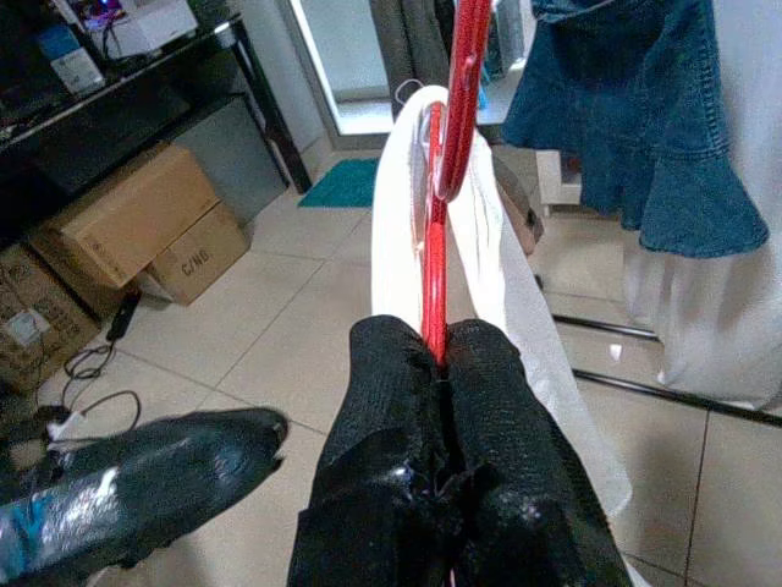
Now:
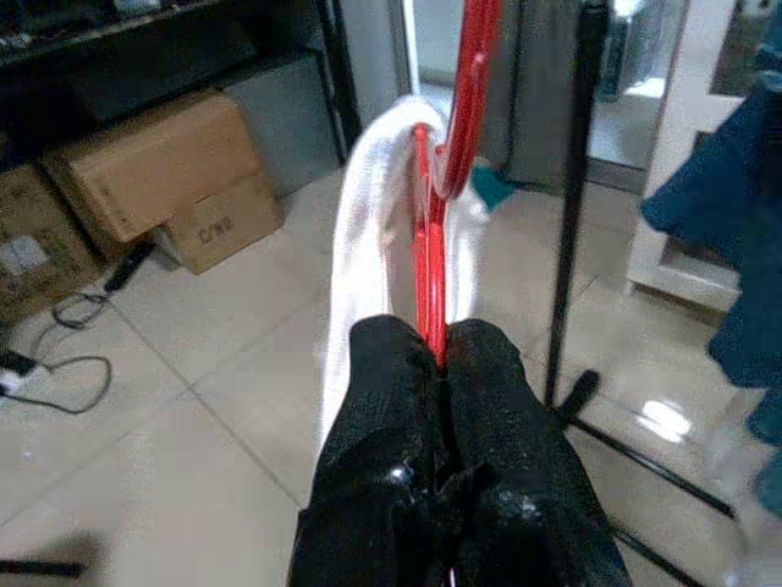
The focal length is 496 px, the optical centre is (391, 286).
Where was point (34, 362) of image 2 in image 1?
[69, 409]
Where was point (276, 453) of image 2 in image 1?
[302, 408]
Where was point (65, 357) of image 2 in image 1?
[92, 401]
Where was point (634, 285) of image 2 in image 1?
[550, 207]
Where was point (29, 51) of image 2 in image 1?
[10, 141]
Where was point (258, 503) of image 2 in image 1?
[298, 446]
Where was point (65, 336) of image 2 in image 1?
[86, 386]
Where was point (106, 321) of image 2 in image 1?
[118, 363]
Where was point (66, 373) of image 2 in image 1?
[99, 411]
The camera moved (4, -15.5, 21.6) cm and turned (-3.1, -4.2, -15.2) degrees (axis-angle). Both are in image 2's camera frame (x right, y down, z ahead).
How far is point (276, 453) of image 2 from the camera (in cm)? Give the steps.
In image 1: (302, 408)
Lens distortion: small
Without the rotation = (302, 408) rotated by (3.1, 4.2, 15.2) degrees = (315, 357)
Parallax in y = 357 - 453 = -96 px
Pixels from centre = 357 - 286 = 71 px
Depth = (focal length · move down - pixels from centre · move ahead) / parallax = (496 · (-15.5) - 71 · 21.6) / (-96) = (-7688 - 1533.6) / (-96) = -9221.6 / (-96) = 96.1 cm
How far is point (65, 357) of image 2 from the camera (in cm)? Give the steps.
In image 1: (92, 401)
Lens distortion: small
Without the rotation = (92, 401) rotated by (3.1, 4.2, 15.2) degrees = (126, 296)
Parallax in x = 126 - 65 = 61 px
Pixels from centre = 126 - 391 = -265 px
Depth = (focal length · move right - pixels from centre · move ahead) / parallax = (496 · 4 - (-265) · 21.6) / 61 = (1984 - (-5724)) / 61 = 7708 / 61 = 126.4 cm
